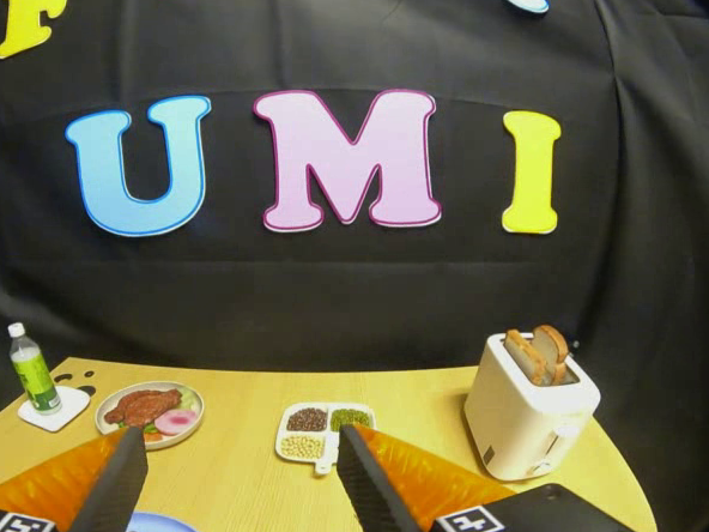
Input: is the surface at column 44, row 174 behind the surface at column 506, row 416 depth-wise
(yes/no)
Output: yes
Input: At what distance from the camera does the surface at column 77, row 372 appear? Measure in millimetres. Roughly is fine.
Output: Roughly 716 mm.
Input: Quick one: depth of the surface at column 364, row 205? Measure in millimetres. Roughly is fine.
Output: The depth is 786 mm.
Input: Say which is nearer to the lens: the surface at column 453, row 470 or the surface at column 290, row 330.
Output: The surface at column 453, row 470, I think.
Input: If I'm looking through this camera, how far away is the surface at column 334, row 361? Measure in millimetres. Roughly is fine.
Output: The camera is 881 mm from the surface at column 334, row 361.
